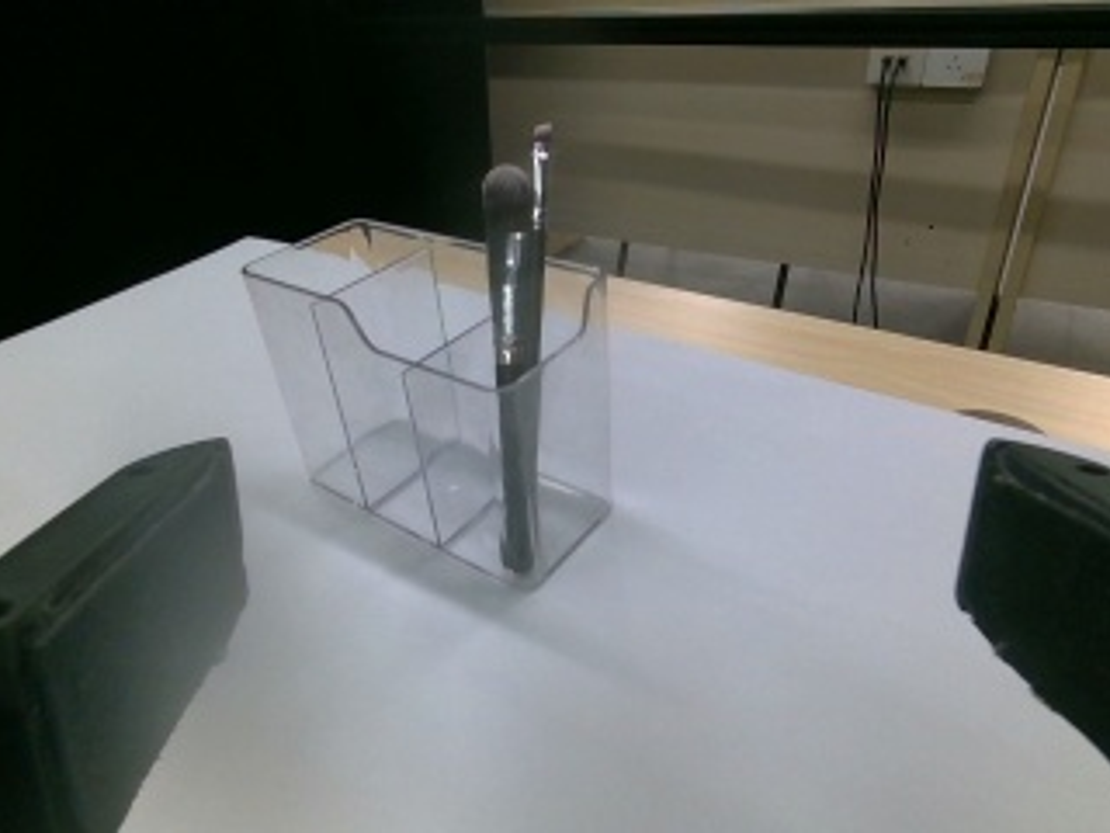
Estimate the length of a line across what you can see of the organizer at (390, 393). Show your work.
Physical span ≈ 15.1 cm
Opposite edges: (400, 225), (537, 585)
Apparent span = sqrt((537 - 400)^2 + (585 - 225)^2) = 385 px
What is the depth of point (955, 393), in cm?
37.9
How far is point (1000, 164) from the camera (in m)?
1.219
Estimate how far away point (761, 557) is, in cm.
27.1
